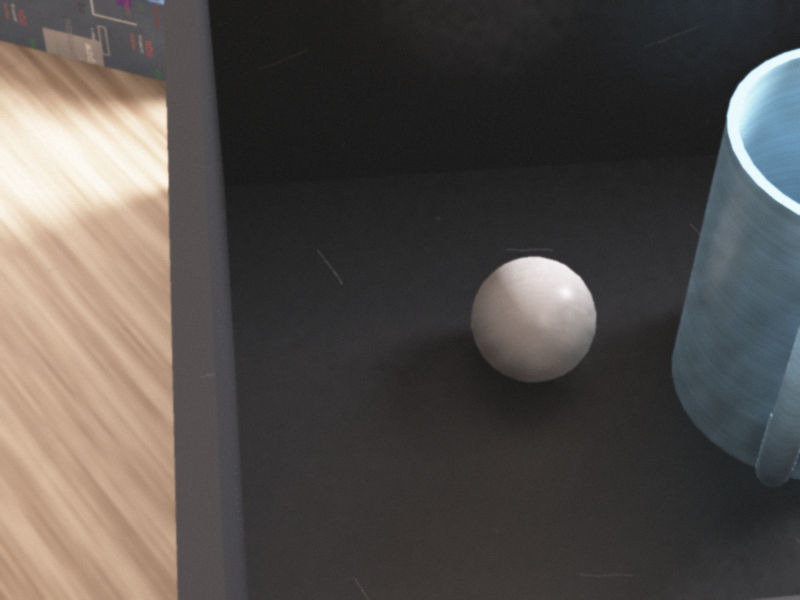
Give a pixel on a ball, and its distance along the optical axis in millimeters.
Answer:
(533,319), 482 millimeters

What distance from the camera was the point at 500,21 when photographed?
527 mm

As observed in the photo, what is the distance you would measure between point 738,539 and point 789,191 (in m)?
0.114

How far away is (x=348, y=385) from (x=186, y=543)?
0.786 ft

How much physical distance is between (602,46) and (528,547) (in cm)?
18.0

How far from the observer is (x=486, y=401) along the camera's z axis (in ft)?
1.656

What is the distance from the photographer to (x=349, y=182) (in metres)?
0.572

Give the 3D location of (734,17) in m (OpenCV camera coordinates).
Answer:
(0.115, -0.097, 0.538)

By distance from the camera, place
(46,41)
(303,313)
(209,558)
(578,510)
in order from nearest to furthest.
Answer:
(209,558) < (578,510) < (303,313) < (46,41)

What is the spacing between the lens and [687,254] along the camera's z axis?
0.550 metres

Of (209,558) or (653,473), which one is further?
(653,473)

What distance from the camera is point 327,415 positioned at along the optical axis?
50.0cm

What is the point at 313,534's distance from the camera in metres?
0.469

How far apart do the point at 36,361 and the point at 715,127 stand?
257 mm

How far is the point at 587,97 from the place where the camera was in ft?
1.827

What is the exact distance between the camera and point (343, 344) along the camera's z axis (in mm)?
520

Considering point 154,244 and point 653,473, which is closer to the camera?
point 653,473

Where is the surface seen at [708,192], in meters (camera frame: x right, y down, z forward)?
(0.113, -0.039, 0.572)
